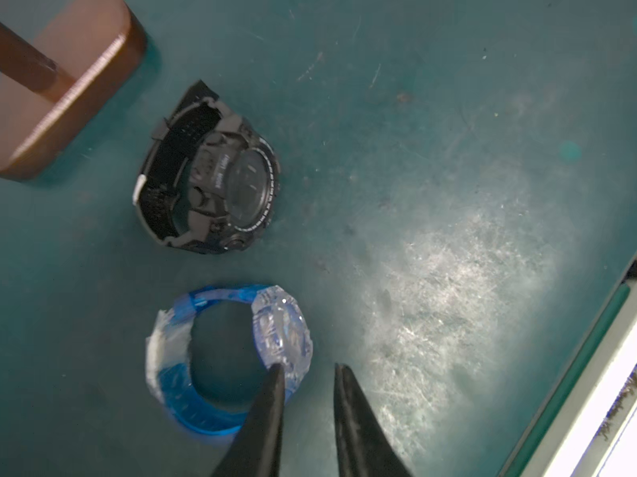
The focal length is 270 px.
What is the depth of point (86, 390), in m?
0.14
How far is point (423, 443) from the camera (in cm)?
13.2
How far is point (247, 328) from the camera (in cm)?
14.3
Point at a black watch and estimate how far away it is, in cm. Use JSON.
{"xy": [209, 143], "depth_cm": 11.0}
